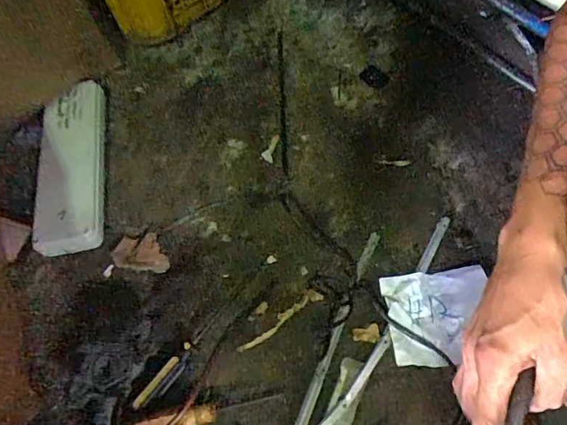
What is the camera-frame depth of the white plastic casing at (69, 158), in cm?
66.0
